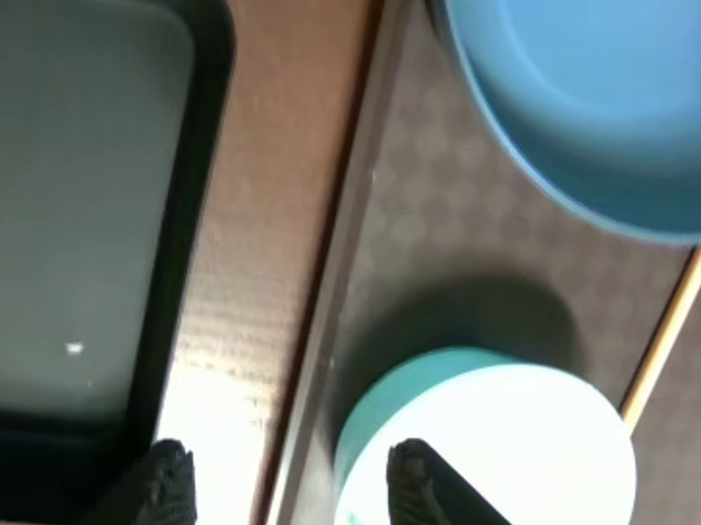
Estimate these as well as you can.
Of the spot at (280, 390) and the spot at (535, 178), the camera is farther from the spot at (280, 390).
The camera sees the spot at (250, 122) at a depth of 22.7 cm.
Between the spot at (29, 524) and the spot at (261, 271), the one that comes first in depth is the spot at (29, 524).
